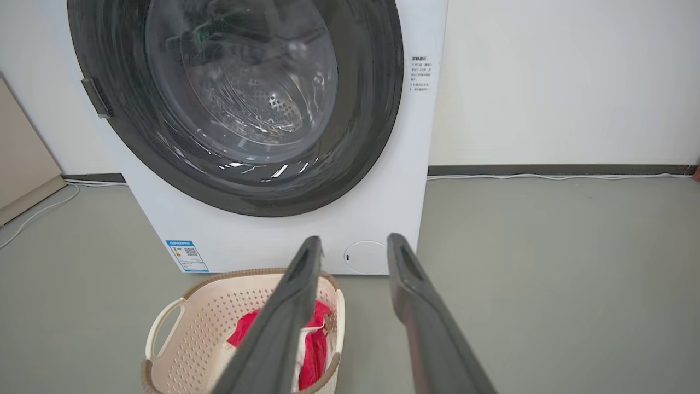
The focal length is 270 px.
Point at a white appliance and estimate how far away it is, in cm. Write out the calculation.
Pixel: (261, 97)
Edges: (102, 137), (430, 137)
Span in pixels = 430 − 102 = 328 px
Physical span ≈ 58.7 cm
Distance from the camera = focal length × physical span ÷ span in pixels = 270 × 58.7 ÷ 328 = 48.3 cm
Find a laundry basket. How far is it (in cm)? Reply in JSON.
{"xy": [232, 293], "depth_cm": 54.4}
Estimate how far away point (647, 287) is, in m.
0.569
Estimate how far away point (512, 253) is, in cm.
68.8
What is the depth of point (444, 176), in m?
0.995
